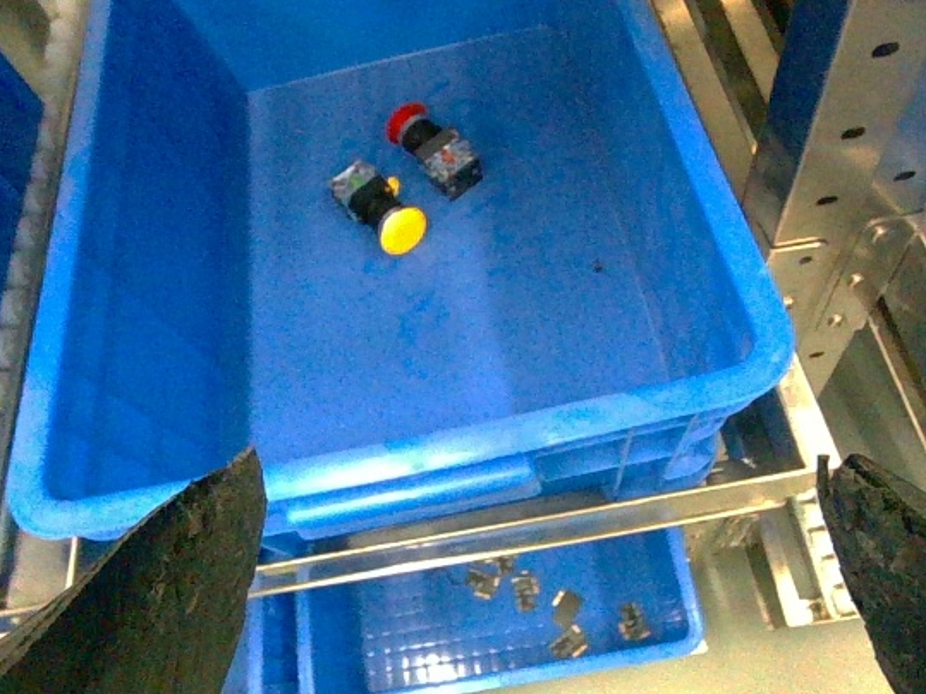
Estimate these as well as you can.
Seen from the wrist camera, the yellow button at 404,224 is offset from the fingertips by 68 millimeters left.
Looking down the gripper's axis, the fingertips are behind the yellow button at 404,224 by 403 millimeters.
